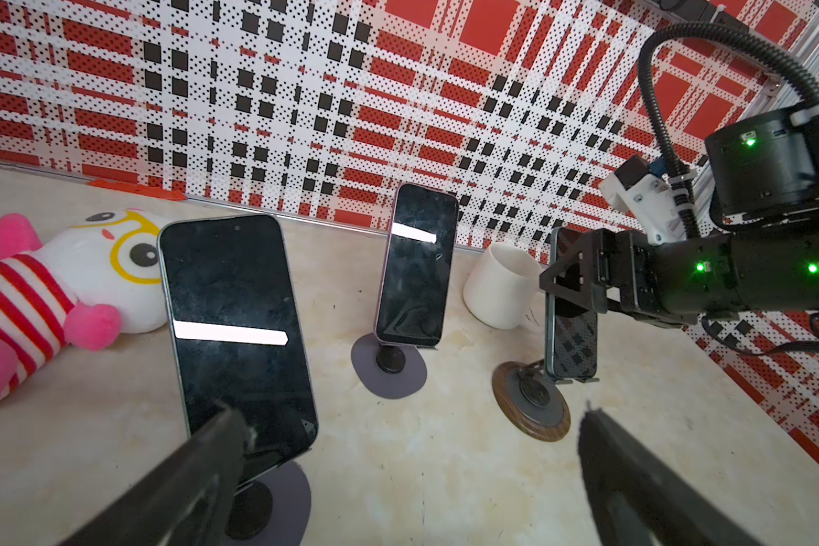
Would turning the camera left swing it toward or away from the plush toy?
toward
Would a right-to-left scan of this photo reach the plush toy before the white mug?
no
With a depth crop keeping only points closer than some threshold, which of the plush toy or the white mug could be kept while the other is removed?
the plush toy
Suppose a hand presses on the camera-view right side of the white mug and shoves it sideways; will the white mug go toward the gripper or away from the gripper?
toward the gripper
